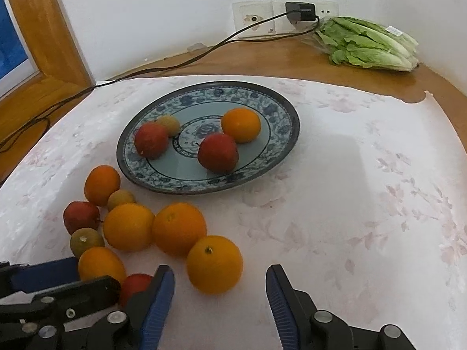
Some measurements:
In image terms, the vertical direction the blue floral plate at <199, 106> must move to reach the yellow fruit at <127, 227> is down.
Which way the blue floral plate at <199, 106> moves to reach the yellow fruit at <127, 227>, left or right in the image: left.
To place the yellow fruit at <127, 227> at the orange at <215, 261>, the robot would have to move it horizontally to the right in the image.
Camera depth of the yellow fruit at <127, 227> relative to the blue floral plate at <199, 106>: closer.
the blue floral plate at <199, 106> is the destination; in depth from the camera, the orange at <215, 261> goes farther
Sliding the blue floral plate at <199, 106> over to the orange at <215, 261> would move it in the image in this vertical direction: down.
